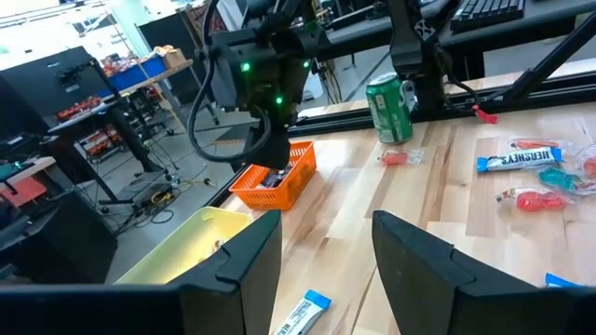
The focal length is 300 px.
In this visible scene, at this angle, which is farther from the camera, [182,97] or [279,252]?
[182,97]

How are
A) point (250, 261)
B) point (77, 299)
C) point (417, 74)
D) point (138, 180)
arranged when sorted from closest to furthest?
point (77, 299), point (250, 261), point (417, 74), point (138, 180)

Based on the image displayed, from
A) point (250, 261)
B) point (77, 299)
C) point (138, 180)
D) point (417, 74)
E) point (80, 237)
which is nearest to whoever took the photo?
point (77, 299)

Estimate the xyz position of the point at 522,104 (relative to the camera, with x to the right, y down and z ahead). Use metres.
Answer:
(0.369, -0.109, 0.495)

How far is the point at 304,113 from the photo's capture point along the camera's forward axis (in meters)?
0.880

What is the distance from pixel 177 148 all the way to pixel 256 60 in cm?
426.5

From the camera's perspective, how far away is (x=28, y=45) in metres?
3.889

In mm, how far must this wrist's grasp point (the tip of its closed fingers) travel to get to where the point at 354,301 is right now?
247

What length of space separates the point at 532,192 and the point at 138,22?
5.495m

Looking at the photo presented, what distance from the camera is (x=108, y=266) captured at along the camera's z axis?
2275mm

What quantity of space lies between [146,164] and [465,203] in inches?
145.88

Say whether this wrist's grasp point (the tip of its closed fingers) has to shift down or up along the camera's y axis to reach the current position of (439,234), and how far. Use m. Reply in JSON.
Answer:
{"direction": "down", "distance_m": 0.057}

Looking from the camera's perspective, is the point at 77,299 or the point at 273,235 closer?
the point at 77,299

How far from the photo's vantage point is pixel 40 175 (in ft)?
8.067

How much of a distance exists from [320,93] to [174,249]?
3.603 metres

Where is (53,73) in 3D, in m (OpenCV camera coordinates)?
(-2.199, -0.865, 2.654)

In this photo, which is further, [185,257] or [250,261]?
[185,257]

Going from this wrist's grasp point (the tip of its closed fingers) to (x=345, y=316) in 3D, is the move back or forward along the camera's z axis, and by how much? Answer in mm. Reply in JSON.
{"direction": "forward", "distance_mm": 199}

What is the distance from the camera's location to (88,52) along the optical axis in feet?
9.018

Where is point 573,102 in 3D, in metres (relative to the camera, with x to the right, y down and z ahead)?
(0.422, -0.104, 0.463)

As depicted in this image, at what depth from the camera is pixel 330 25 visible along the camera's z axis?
111.4 cm

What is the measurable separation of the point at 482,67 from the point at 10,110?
139.16 inches

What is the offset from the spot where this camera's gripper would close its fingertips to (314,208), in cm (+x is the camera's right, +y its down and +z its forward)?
(1.2, 4.4, 37.9)

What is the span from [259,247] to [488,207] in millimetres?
370

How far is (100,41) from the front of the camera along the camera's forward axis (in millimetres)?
4339

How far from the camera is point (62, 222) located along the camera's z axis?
6.688 feet

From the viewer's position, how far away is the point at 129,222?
9.385 feet
